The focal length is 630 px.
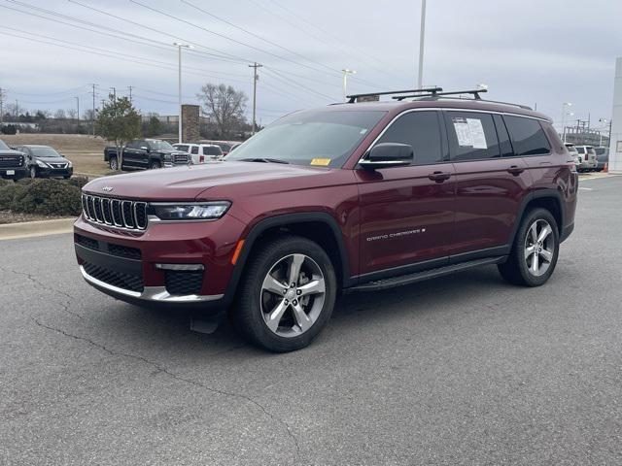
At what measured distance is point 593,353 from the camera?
4668 millimetres

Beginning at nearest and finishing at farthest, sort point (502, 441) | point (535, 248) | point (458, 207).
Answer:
1. point (502, 441)
2. point (458, 207)
3. point (535, 248)

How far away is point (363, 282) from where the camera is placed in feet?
16.5

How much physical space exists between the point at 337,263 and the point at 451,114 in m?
1.96

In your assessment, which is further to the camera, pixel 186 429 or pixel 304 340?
pixel 304 340

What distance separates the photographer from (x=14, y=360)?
437 cm

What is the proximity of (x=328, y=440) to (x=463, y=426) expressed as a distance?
30.3 inches

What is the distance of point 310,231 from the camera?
4.79m

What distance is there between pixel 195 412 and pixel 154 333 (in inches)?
59.6

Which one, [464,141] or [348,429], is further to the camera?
[464,141]

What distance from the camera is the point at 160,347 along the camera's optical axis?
465 cm

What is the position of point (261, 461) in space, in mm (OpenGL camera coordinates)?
(-240, -1117, -3062)

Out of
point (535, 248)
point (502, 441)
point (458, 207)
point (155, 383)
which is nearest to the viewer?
point (502, 441)

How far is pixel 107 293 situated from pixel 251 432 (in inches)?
71.3

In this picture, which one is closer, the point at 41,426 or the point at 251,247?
the point at 41,426

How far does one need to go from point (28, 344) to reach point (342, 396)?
2.49 m

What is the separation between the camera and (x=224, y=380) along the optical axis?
159 inches

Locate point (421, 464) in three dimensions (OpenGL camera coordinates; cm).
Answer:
(54, -113, -307)

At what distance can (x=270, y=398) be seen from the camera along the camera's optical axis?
378cm

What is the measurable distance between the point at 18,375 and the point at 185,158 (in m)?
25.9

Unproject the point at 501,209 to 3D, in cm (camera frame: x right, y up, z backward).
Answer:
(187, 23, -616)

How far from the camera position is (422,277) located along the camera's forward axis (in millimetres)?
5430

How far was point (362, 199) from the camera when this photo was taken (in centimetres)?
489
